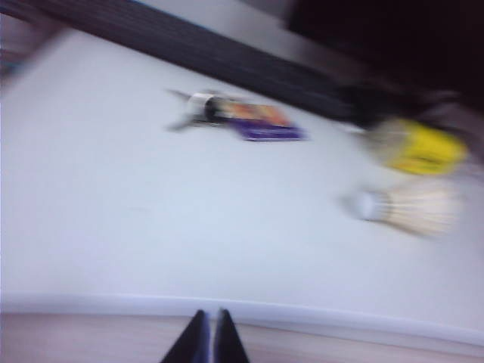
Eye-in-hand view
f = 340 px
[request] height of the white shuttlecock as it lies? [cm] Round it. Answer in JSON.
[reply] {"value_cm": 6}
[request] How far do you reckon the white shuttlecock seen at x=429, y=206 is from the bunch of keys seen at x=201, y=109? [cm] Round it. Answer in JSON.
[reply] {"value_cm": 24}
